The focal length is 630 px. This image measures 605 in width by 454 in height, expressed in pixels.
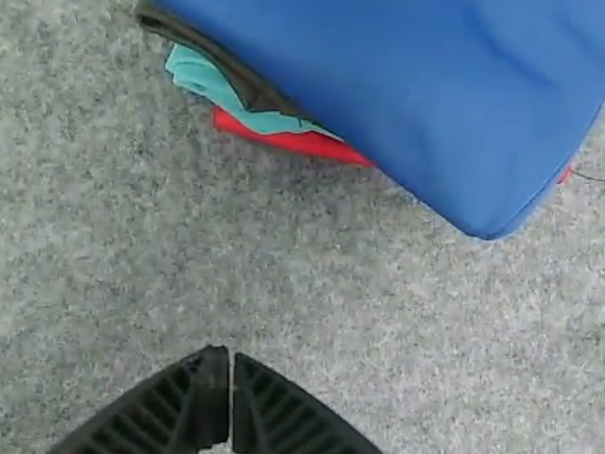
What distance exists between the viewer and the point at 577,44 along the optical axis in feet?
0.637

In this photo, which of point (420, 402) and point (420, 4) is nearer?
point (420, 4)

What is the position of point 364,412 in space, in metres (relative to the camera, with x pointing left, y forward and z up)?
(-0.025, 0.256, -0.076)

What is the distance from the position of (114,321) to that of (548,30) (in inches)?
6.65

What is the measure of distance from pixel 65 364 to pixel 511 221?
0.514 ft

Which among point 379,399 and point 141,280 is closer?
point 141,280

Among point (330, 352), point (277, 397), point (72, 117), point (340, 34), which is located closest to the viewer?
point (277, 397)

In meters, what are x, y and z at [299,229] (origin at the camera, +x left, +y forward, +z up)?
(0.001, 0.248, -0.001)

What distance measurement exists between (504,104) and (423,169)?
1.16 inches

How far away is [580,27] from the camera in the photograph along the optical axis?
0.637 feet

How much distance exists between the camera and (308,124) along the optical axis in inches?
8.84

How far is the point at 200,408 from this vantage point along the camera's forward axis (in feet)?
0.379

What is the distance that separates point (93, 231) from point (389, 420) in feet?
0.462

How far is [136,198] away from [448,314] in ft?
0.453

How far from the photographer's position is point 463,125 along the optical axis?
19.0cm

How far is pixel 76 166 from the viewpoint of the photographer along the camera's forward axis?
22.0 cm

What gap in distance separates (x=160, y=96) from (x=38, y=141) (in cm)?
4.6

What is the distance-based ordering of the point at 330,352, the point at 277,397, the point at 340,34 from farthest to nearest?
1. the point at 330,352
2. the point at 340,34
3. the point at 277,397

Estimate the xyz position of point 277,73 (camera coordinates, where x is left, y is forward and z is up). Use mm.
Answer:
(7, 180, 43)

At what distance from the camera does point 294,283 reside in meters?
0.247

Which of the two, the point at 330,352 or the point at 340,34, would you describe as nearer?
the point at 340,34

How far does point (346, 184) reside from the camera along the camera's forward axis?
0.256 m

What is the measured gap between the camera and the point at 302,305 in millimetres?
248
